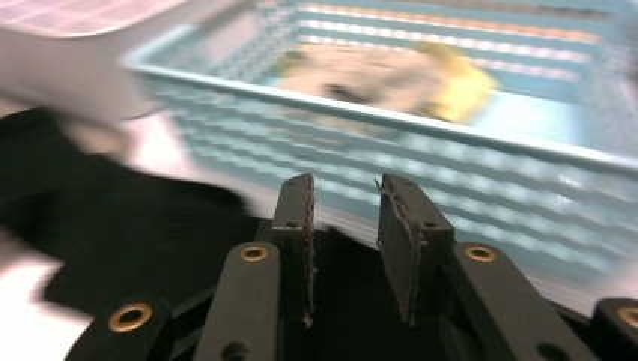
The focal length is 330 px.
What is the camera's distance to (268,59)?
0.31 m

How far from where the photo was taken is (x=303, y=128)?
169 mm

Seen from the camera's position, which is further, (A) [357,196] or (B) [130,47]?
(B) [130,47]

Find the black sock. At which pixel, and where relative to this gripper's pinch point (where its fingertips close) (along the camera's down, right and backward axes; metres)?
(128, 248), offset (0.033, -0.119, -0.078)

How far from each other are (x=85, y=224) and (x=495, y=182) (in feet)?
0.76

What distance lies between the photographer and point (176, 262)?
0.18 metres

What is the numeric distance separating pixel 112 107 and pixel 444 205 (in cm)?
28.1

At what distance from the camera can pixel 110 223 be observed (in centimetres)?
20.2

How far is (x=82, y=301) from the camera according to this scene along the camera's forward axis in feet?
0.56

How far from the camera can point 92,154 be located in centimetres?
24.5

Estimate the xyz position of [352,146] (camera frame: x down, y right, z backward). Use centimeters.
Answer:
(-1.7, 1.7, -16.3)

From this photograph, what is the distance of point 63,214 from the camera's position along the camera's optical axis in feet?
0.67

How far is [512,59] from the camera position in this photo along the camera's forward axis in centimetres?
28.0

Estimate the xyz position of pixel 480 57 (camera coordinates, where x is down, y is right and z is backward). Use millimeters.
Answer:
(-109, 145, -290)

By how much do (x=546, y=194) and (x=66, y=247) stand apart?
0.25m

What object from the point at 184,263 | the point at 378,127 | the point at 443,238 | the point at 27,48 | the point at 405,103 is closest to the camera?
the point at 443,238

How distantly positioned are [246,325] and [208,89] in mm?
154
